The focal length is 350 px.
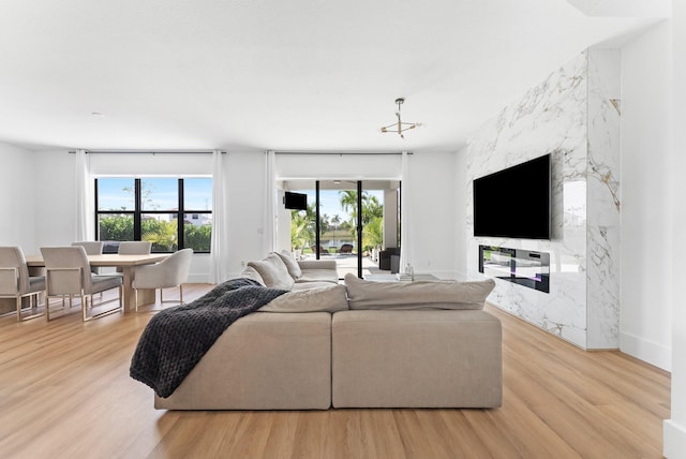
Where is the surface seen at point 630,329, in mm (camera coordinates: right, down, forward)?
(2503, 872, 3059)

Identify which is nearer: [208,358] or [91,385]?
[208,358]

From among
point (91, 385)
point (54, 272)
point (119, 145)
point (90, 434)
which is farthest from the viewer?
point (119, 145)

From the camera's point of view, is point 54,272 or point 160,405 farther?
point 54,272

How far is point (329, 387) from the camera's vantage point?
210 centimetres

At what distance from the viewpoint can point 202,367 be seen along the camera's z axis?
2061 mm

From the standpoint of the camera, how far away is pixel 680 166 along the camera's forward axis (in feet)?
5.33

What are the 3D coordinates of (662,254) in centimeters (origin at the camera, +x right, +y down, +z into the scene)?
(254, 20, 279)

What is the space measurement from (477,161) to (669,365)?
351 cm

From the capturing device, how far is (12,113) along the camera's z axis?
480 cm

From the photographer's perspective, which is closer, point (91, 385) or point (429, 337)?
point (429, 337)

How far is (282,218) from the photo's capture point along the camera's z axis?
761cm

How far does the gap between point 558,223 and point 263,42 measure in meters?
3.29

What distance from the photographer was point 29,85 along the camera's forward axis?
3.87m

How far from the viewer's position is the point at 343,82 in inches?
148

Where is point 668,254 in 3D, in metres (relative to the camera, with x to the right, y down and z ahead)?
(2.53, 0.20, 2.74)

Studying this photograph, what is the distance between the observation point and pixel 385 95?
4.16m

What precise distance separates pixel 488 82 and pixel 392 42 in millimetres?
1434

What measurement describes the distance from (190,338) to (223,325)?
7.8 inches

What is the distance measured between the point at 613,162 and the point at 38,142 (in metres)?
8.61

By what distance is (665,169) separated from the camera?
2762 mm

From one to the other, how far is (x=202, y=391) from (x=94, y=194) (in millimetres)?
6988

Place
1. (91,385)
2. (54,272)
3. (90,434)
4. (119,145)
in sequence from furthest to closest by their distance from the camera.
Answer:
(119,145)
(54,272)
(91,385)
(90,434)
